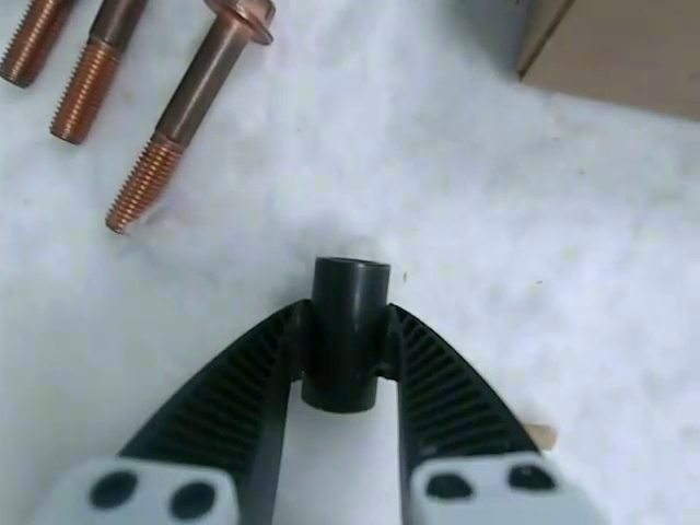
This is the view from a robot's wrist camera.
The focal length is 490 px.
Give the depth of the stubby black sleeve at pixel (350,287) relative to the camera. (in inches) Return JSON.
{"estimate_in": 4.6}
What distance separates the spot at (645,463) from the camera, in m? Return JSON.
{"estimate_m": 0.120}
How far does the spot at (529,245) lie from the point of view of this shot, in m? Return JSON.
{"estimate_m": 0.126}
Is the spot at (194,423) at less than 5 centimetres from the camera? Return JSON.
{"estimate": false}
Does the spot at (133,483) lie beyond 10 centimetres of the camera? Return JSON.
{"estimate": false}
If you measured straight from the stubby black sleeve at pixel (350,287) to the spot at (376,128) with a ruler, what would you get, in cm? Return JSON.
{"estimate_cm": 4.5}
